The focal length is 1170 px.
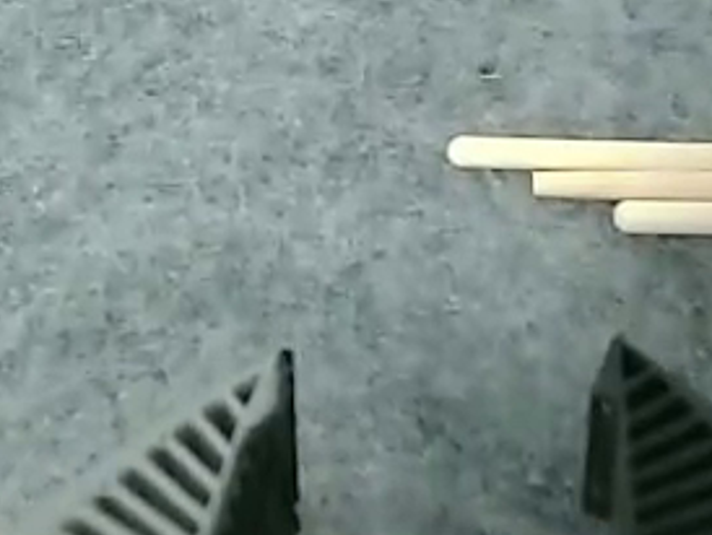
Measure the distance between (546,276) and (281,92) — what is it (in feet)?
0.178

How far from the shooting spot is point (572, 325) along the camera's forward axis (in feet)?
0.584

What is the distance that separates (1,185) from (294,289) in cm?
5.3

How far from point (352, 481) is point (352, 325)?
0.023 meters

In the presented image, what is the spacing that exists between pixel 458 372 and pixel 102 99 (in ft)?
0.251

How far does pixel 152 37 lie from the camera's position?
0.203 meters

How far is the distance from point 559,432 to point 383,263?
37 millimetres

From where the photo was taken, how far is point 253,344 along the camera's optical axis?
0.182 metres

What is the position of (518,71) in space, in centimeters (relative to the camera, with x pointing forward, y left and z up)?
(19.4, -2.7, 3.3)

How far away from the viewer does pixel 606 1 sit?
197 mm

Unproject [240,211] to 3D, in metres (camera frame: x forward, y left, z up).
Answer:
(0.190, 0.019, 0.009)

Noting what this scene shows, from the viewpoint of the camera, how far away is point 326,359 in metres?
0.180

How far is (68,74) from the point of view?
0.202 meters

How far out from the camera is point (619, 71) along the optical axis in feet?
0.633

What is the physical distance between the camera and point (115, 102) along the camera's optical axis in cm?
19.9

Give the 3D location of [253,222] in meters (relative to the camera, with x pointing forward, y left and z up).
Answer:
(0.189, 0.016, 0.007)

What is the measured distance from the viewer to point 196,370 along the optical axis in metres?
0.181

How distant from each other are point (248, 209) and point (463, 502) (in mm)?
57
